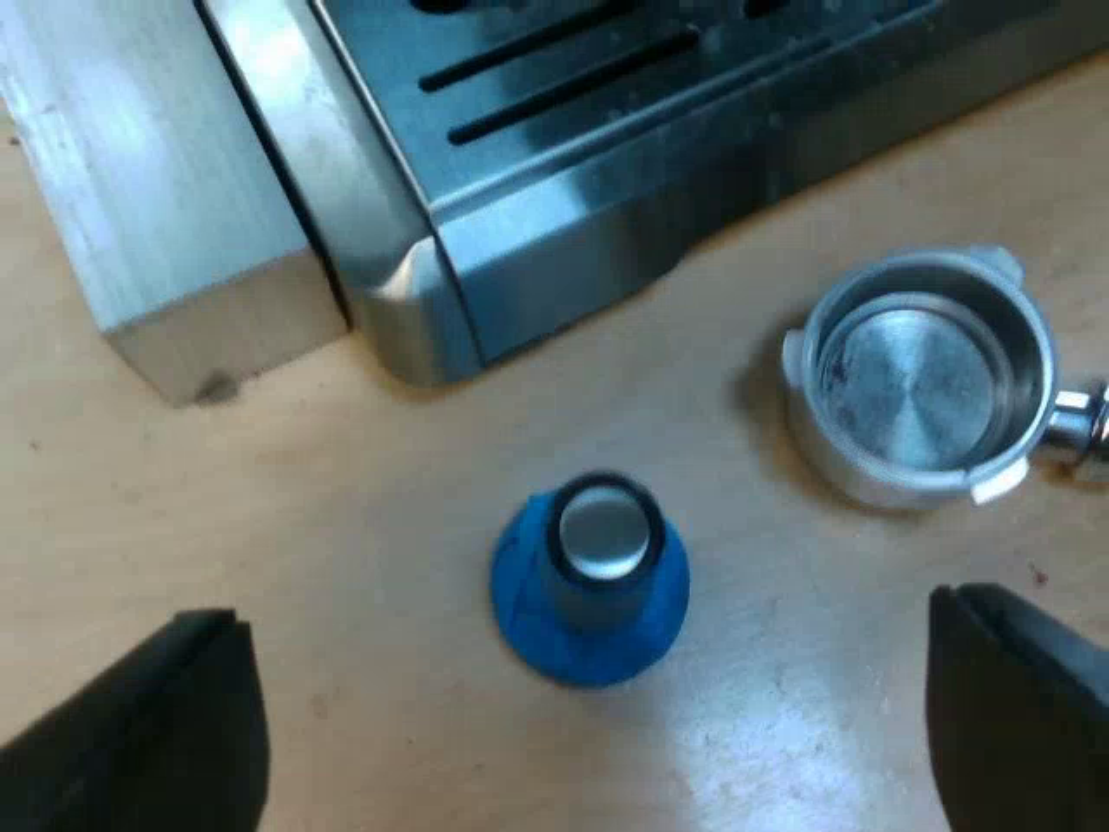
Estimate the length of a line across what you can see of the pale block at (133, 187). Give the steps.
Real span ~ 5.0 cm
Edges: (55, 226), (252, 128)
Span in the image = sqrt((252 - 55)**2 + (226 - 128)**2) = 220 px
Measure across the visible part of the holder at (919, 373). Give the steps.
Real span ~ 6.1 cm
Edges: (788, 390), (1056, 368)
Span in the image = sqrt((1056 - 788)**2 + (390 - 368)**2) = 269 px
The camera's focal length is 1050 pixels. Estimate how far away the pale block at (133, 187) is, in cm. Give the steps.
Depth = focal length * real span / span in the image = 1050 * 5.0 / 220 = 23.9 cm
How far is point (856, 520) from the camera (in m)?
0.282
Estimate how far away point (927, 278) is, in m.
0.262
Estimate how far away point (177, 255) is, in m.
0.240
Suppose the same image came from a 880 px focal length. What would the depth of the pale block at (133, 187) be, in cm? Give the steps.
Depth = focal length * real span / span in the image = 880 * 5.0 / 220 = 20.0 cm
